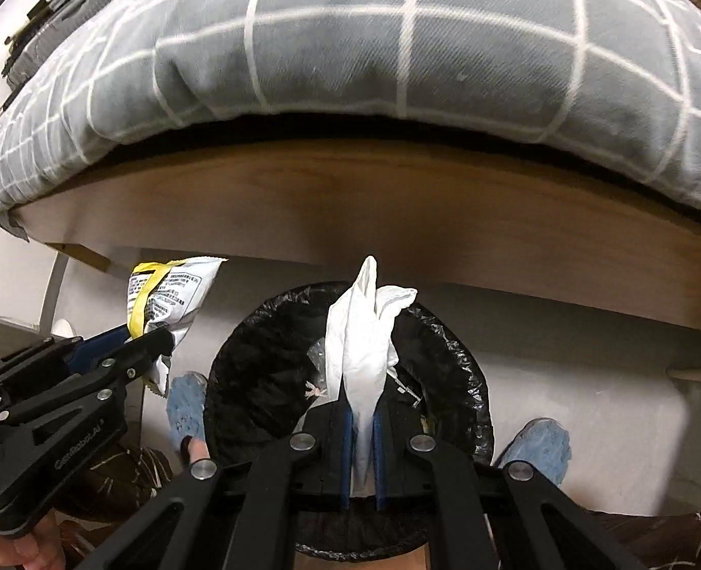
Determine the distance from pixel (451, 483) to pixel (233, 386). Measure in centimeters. Somewhere around 30.2 cm.
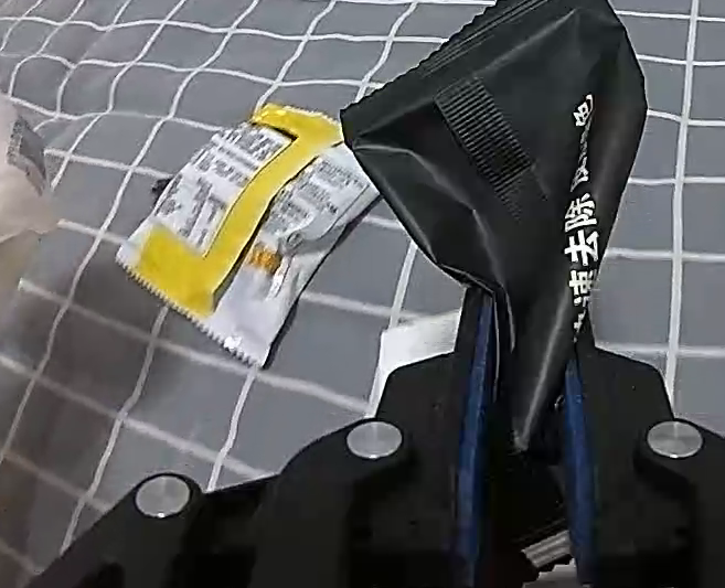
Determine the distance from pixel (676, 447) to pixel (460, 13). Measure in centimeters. Somewhere around 30.5 cm.
